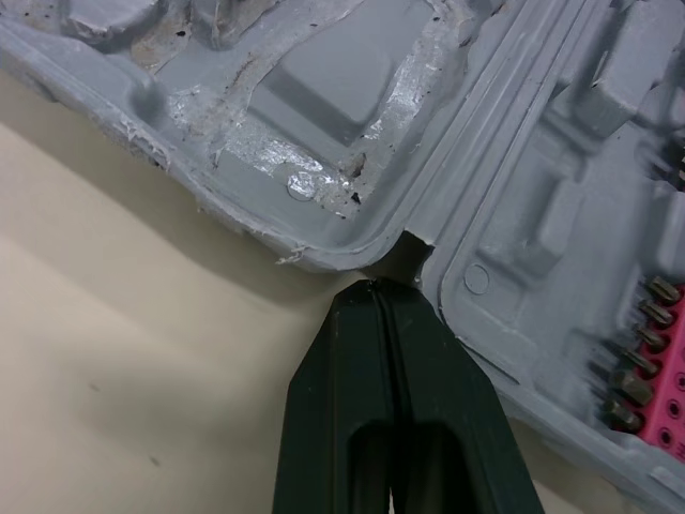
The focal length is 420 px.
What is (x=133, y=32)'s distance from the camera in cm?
8.9

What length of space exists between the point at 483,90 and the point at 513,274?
4.5 cm

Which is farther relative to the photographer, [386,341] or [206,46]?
[206,46]

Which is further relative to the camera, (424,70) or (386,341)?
(424,70)

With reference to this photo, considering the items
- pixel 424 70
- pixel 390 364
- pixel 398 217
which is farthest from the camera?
pixel 424 70

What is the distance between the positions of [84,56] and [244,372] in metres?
0.07

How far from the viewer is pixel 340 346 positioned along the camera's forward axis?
6.6 cm

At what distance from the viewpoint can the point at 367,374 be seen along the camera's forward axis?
0.06m

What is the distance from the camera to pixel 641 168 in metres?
0.12

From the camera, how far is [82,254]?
90 mm

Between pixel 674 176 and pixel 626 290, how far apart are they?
46 mm

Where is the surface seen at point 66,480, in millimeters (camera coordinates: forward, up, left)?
(80, -42, 53)

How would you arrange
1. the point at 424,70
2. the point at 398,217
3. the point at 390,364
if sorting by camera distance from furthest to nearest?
the point at 424,70, the point at 398,217, the point at 390,364

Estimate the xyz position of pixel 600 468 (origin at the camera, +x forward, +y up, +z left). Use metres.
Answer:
(0.090, -0.045, -0.057)

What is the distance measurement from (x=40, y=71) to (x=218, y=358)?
6.3 cm

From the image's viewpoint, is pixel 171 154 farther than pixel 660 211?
No

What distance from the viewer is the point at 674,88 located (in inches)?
5.21

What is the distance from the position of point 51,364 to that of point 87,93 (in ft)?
0.17

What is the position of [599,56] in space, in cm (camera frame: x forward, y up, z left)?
(11.8, 5.9, -7.5)

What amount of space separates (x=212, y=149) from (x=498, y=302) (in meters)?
0.07

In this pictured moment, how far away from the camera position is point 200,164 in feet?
0.30

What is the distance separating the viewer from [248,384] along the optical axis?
91mm

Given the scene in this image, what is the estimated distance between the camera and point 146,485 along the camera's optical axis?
8.3 cm
